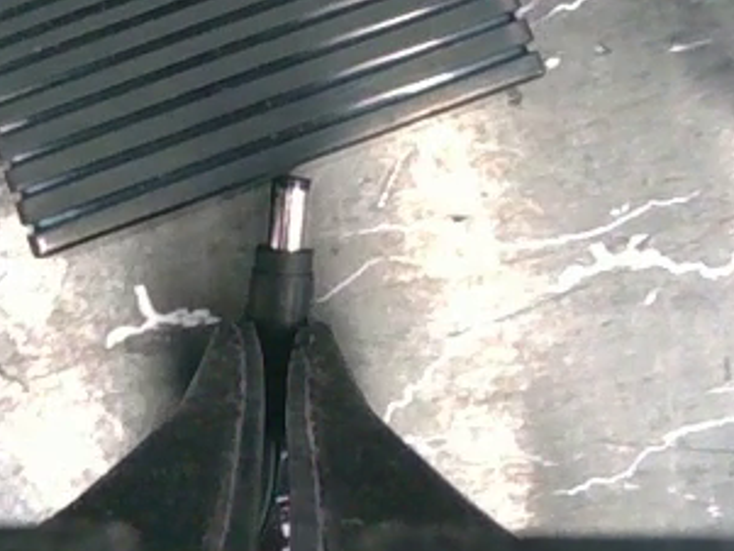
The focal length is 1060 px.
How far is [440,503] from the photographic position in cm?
8.6

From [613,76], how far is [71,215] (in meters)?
0.080

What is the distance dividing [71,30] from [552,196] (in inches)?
2.84

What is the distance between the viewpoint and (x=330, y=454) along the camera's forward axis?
3.79 inches

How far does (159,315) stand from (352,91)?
4.4 centimetres

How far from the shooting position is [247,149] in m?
0.135

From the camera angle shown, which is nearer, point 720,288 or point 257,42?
point 257,42

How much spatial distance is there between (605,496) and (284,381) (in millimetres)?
58

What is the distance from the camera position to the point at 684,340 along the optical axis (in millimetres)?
160

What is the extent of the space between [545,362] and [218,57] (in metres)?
0.066

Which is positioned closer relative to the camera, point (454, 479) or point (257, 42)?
point (257, 42)

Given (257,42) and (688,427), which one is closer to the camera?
(257,42)

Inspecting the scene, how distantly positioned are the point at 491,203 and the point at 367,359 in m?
0.029

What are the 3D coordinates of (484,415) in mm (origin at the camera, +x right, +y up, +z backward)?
(17, -20, -158)

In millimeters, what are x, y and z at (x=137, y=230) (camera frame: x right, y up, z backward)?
(-33, 6, -149)

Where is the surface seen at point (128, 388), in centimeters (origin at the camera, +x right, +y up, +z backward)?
(-3.5, -1.6, -15.3)

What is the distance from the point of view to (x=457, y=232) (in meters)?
0.155

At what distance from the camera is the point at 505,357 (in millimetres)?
158

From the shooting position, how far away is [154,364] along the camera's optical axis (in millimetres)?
153

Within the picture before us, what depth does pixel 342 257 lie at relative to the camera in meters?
0.154

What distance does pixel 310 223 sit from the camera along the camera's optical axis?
0.153 m
